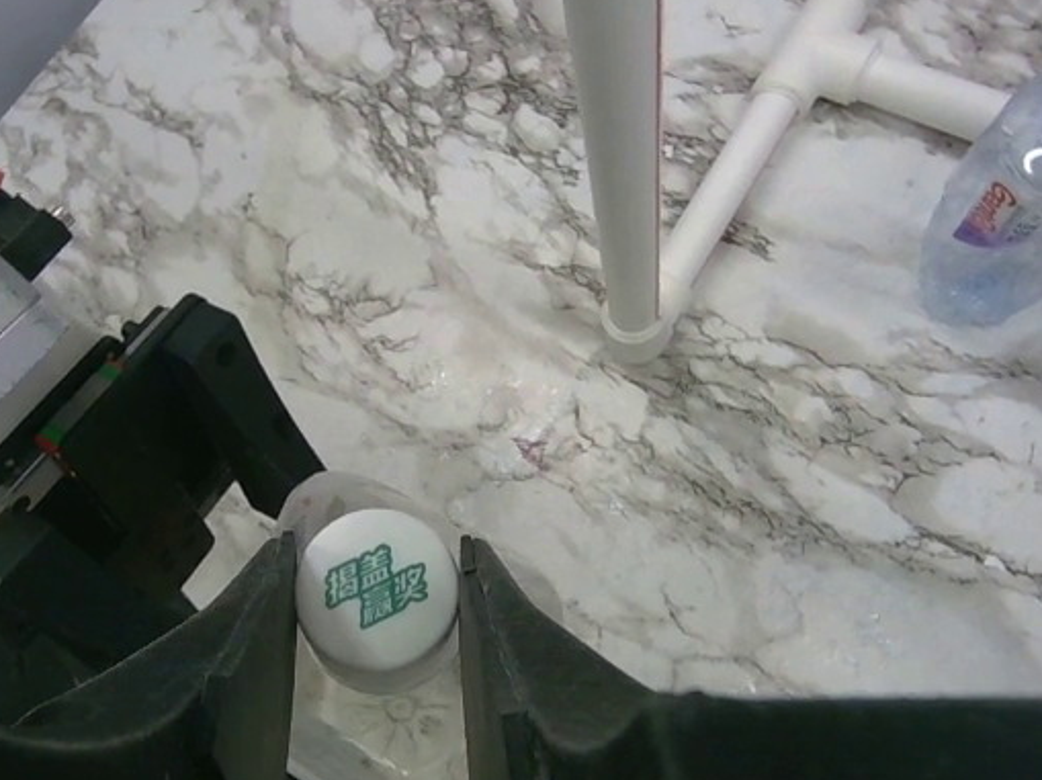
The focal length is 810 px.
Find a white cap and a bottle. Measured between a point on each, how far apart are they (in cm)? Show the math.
White cap: pixel (377, 570), depth ≈ 13.8 cm
Bottle: pixel (991, 250), depth ≈ 33.2 cm
Difference in the image plane ≈ 26.8 cm
Depth difference = 33.2 − 13.8 = 19.4 cm
Total distance = √(difference in the image plane² + depth difference²) = √(26.8² + 19.4²) = 33.1 cm
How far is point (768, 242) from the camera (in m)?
0.447
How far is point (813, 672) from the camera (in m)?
0.394
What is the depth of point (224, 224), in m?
0.560
